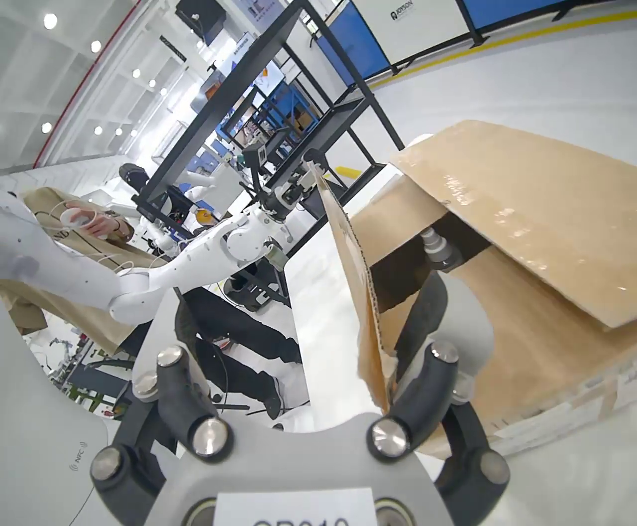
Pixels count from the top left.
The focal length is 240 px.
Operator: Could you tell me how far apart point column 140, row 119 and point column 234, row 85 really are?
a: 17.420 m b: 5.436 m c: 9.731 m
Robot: b
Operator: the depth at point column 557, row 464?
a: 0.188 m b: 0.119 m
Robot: a
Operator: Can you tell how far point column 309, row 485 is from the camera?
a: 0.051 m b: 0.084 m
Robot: a
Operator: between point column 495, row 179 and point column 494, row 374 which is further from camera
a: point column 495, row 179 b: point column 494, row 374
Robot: a
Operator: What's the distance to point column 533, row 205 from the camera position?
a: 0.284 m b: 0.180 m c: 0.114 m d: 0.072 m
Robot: b
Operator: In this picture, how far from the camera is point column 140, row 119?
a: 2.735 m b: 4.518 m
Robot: b
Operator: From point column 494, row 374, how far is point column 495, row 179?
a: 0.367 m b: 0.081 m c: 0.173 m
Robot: c
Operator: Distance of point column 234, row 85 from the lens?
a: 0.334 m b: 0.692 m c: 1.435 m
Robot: b
